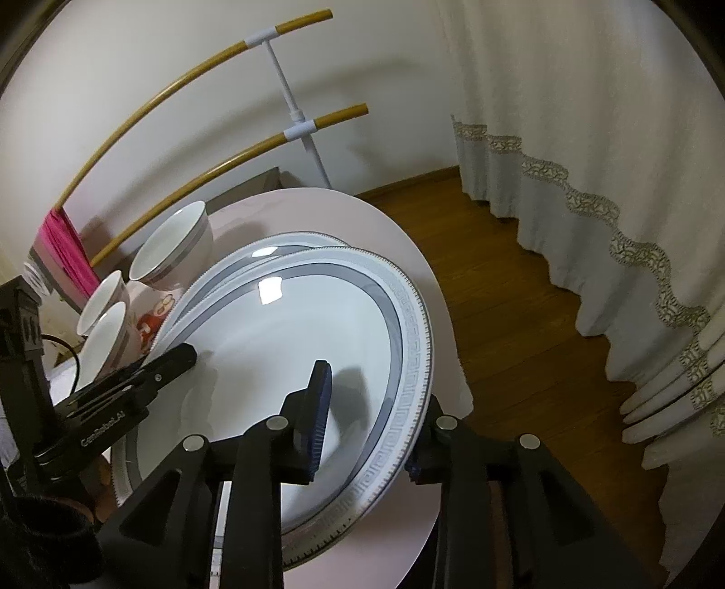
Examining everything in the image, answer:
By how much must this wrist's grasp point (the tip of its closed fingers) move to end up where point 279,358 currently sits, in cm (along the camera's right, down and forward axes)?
(-4.8, 0.0, 3.3)

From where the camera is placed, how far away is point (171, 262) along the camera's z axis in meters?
0.249

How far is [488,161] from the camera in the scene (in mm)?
1068

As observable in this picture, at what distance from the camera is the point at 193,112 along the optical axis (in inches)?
41.26

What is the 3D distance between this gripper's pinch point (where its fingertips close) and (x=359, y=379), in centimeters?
0.7

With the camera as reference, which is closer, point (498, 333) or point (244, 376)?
point (244, 376)

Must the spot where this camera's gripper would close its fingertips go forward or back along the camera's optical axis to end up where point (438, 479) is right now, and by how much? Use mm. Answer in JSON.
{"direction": "back", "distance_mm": 60}

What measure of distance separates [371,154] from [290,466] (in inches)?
66.02

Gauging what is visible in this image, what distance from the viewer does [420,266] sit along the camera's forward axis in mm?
216

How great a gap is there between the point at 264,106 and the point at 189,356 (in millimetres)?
1464

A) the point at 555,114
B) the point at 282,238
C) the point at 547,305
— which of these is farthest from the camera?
the point at 547,305

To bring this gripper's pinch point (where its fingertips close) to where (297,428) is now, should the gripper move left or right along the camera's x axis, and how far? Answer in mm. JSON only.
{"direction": "left", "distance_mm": 19}

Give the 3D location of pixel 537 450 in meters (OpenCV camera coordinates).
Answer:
(0.053, 0.045, 0.060)

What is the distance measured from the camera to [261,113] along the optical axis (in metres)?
1.170

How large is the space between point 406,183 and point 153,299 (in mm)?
1599

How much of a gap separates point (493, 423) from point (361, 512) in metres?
0.822

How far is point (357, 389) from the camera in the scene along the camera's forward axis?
0.119 metres

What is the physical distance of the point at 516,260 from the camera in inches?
41.14

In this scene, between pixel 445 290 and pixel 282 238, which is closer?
pixel 282 238

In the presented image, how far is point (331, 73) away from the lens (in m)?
1.088

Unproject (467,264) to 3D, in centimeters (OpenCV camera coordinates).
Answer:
(46.7, -14.4, 111.8)

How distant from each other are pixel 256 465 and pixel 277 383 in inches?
3.66

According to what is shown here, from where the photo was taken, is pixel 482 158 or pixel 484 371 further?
pixel 482 158

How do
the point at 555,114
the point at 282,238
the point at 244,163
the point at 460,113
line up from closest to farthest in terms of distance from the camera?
the point at 282,238, the point at 555,114, the point at 460,113, the point at 244,163

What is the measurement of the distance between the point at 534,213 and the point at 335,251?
1019 millimetres

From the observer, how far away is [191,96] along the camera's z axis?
0.979m

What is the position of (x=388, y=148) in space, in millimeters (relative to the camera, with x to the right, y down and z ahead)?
(180, -877, 1465)
